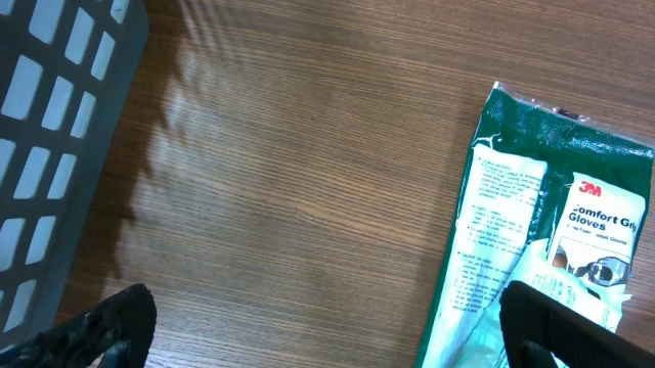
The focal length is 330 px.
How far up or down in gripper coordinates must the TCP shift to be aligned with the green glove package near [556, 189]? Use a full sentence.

The up/down move of the end effector in its own frame that lines it up with the green glove package near [556, 189] is 3.3 cm down.

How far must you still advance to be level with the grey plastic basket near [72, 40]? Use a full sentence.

The forward distance from the fingertips along the approach axis to the grey plastic basket near [72, 40] is 10.9 cm.

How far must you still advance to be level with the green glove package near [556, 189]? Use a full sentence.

The forward distance from the fingertips along the approach axis to the green glove package near [556, 189] is 13.6 cm.

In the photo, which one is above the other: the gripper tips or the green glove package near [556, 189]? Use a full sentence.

The green glove package near [556, 189] appears above the gripper tips in the photo.

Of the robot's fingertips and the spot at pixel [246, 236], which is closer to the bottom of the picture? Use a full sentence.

The robot's fingertips are closer to the bottom edge than the spot at pixel [246, 236].

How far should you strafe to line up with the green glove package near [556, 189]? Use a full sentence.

Taken left-right from the claw, the green glove package near [556, 189] is located 16.0 cm right.

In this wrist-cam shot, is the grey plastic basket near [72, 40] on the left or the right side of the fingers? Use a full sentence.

Relative to the end effector, the grey plastic basket near [72, 40] falls on the left.

